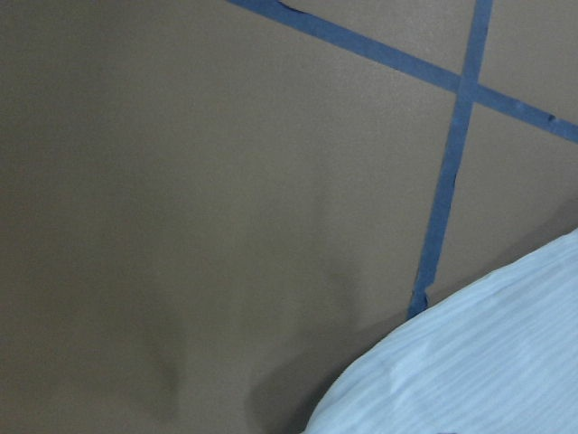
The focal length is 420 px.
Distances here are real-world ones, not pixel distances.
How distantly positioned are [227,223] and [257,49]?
0.08 meters

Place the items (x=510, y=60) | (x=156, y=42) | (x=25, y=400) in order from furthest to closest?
(x=510, y=60) > (x=156, y=42) > (x=25, y=400)

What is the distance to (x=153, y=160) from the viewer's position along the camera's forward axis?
16.9 cm

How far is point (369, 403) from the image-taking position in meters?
0.17

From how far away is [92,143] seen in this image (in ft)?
0.54

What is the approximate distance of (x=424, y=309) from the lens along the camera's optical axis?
192 mm

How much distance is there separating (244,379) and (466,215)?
12.6 centimetres

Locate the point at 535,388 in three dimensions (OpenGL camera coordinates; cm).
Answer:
(11.5, -7.9, -19.5)

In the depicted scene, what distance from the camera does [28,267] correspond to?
156 mm

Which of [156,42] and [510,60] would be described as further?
[510,60]

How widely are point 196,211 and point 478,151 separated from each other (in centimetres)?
13.7

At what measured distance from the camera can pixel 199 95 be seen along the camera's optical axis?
176 mm

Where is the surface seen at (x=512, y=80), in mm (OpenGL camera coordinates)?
(114, 71, -213)

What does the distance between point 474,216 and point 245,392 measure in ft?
0.43

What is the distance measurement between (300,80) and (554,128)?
0.14 meters

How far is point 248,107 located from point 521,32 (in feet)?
0.50

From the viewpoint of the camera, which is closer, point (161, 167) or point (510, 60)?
point (161, 167)

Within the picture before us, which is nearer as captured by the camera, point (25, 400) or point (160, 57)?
point (25, 400)

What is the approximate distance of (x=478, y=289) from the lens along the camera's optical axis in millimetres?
197

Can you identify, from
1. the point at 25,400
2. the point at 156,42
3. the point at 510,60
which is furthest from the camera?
the point at 510,60

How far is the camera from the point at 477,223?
7.93 inches

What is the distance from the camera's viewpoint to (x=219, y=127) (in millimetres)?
177

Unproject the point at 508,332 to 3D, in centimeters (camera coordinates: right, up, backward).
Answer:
(10.2, -5.2, -19.5)
